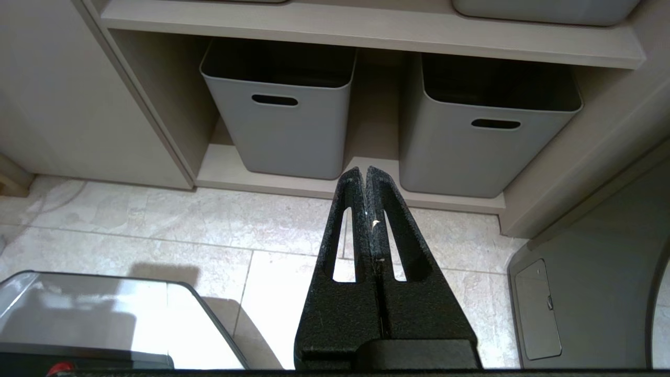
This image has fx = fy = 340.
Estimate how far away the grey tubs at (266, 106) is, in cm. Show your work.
True size ~ 23.6 cm
Edge pixels: (215, 101), (347, 114)
Apparent size = sqrt((347 - 215)**2 + (114 - 101)**2) = 133 px
Depth = focal length * true size / apparent size = 340 * 23.6 / 133 = 60.3 cm
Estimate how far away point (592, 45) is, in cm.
43.8
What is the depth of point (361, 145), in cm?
87.4
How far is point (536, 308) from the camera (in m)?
0.61
